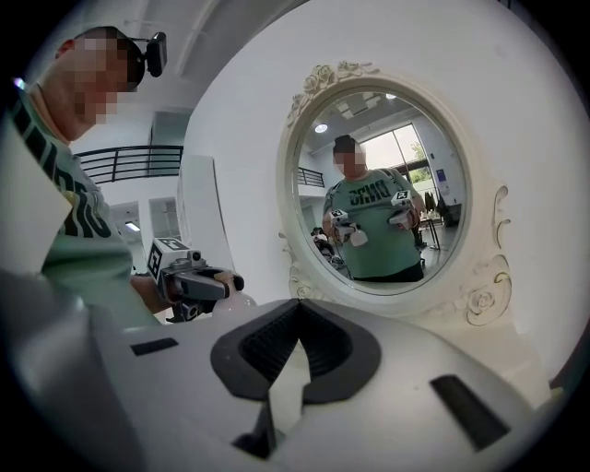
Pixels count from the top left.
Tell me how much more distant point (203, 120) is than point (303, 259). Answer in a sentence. Point (203, 120) sits 76.7 centimeters further back.
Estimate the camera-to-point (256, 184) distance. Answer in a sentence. I'd say 62.0 centimeters.
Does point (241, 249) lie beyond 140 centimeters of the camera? No.
